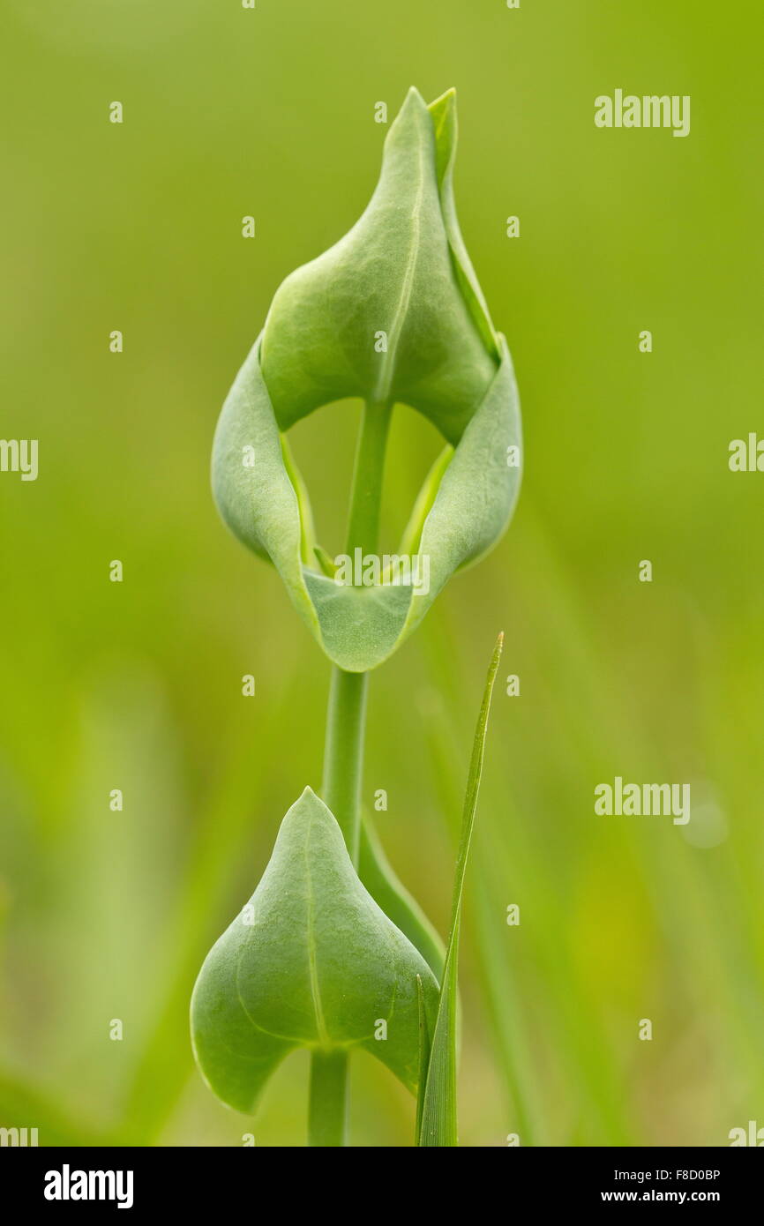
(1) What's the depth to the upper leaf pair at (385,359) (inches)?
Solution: 3.1 in
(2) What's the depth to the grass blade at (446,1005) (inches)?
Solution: 2.8 in
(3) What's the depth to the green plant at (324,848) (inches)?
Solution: 2.9 in
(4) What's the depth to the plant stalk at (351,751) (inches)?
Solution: 3.1 in
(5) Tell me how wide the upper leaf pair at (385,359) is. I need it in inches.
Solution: 0.5 in
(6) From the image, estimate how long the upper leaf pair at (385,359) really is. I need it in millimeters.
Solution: 25 mm
